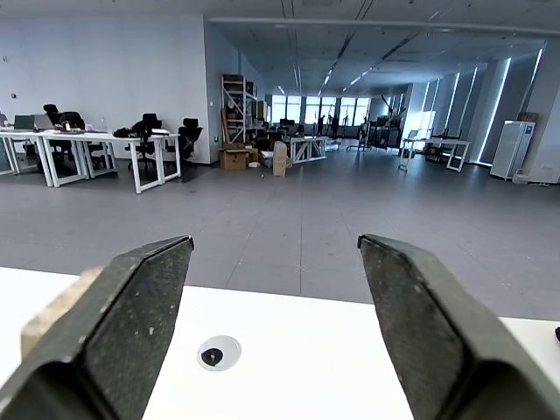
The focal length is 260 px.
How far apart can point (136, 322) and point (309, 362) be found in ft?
1.084

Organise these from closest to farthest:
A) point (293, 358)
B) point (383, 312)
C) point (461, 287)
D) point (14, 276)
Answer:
point (461, 287) → point (383, 312) → point (293, 358) → point (14, 276)

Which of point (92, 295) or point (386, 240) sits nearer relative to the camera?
point (92, 295)

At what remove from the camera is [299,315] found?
0.426 metres

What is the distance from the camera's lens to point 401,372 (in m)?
0.074

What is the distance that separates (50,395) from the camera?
49 millimetres

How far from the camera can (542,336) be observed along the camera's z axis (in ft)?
1.322

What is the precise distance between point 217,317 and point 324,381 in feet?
0.601

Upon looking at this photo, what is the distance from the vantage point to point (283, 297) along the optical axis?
18.31 inches

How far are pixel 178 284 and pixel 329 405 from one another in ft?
0.949

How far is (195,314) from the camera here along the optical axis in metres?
0.422

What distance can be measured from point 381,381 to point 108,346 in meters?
0.358

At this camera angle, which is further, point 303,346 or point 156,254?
point 303,346

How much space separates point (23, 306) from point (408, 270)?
0.570 metres

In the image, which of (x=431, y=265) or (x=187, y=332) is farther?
(x=187, y=332)

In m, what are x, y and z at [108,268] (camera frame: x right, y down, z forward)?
(-0.043, 0.011, 0.069)

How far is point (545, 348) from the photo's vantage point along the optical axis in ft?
1.252

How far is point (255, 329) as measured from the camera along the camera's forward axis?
0.398m

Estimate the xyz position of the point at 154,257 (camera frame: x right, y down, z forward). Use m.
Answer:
(-0.035, 0.009, 0.076)

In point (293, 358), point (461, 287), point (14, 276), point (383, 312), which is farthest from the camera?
point (14, 276)

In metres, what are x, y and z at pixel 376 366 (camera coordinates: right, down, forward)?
(0.130, 0.182, 0.348)

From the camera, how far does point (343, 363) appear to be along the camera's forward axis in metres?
0.350

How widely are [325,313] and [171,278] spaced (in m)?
0.384
